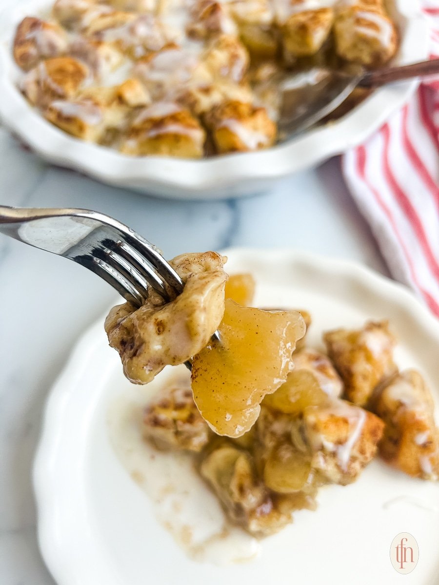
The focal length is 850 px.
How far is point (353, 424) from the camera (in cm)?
33.2
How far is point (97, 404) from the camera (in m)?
0.357
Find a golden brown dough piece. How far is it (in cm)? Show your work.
Pixel: (170, 319)
Edges: (123, 365), (224, 260)
Span in the image = sqrt((224 - 123)^2 + (365 - 260)^2) = 146 px
Actual span ≈ 4.4 cm
Depth = focal length * actual span / span in the image = 850 * 4.4 / 146 = 25.6 cm
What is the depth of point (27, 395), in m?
0.370
